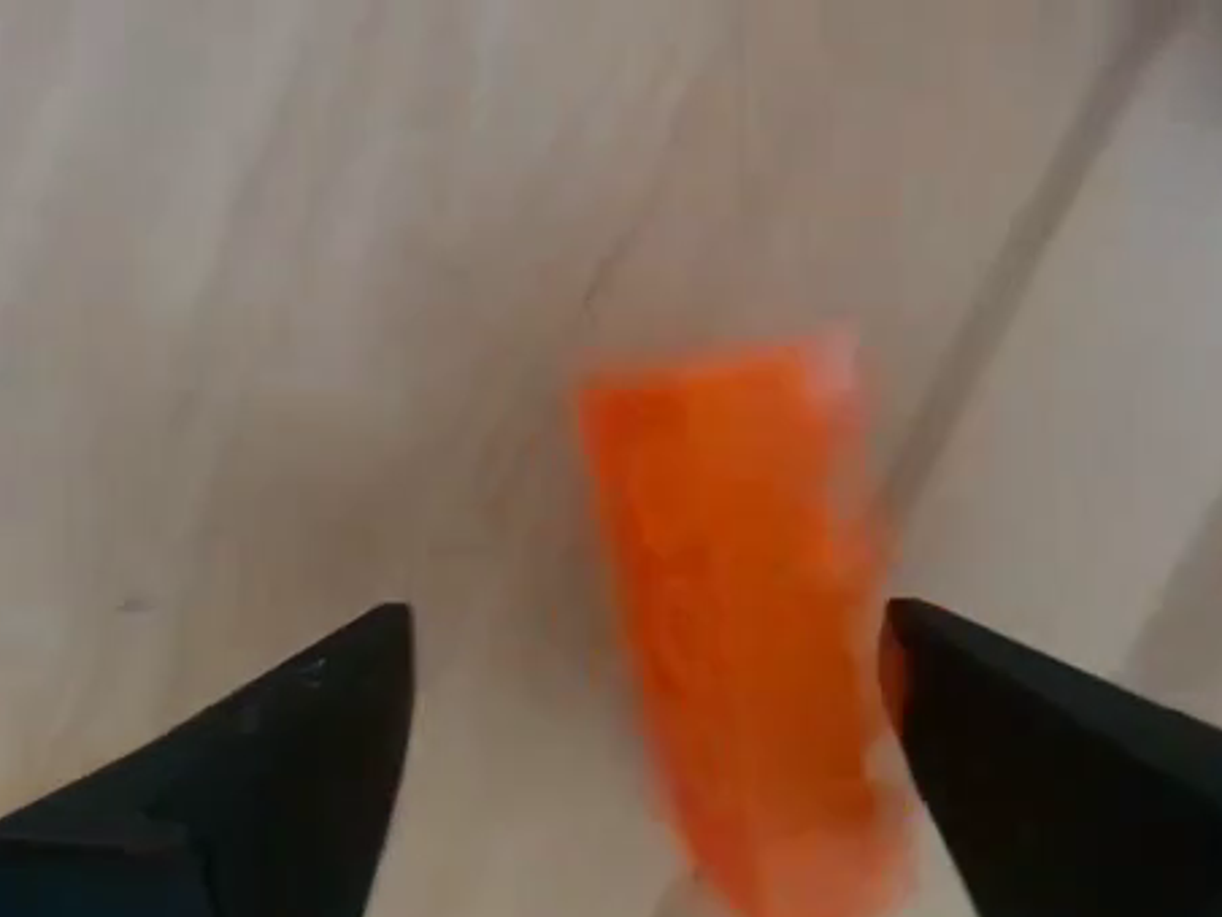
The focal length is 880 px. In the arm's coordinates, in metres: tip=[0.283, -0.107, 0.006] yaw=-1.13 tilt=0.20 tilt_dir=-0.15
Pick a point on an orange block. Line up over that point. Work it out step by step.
Orange block: at (747, 637)
Where the gripper would land: (623, 611)
Error right in the image ≈ 0.010 m
Error up in the image ≈ 0.004 m
Image right, in the arm's axes = (cos(yaw), sin(yaw)) = (cos(-1.13), sin(-1.13)) = (0.427, -0.904)
Image up, in the arm's axes = (-sin(yaw), cos(yaw)) = (0.904, 0.427)
Move = error right * image right + error up * image up = 0.010 * (0.427, -0.904) + 0.004 * (0.904, 0.427) = (0.008, -0.007) m
Target = tip + move = (0.283, -0.107) + (0.008, -0.007) = (0.291, -0.114) m
Distance to move = sqrt(0.008^2 + (-0.007)^2) = 0.011 m
Lined up to begin with (within 0.02 m)? 0.011 < 0.02, so yes
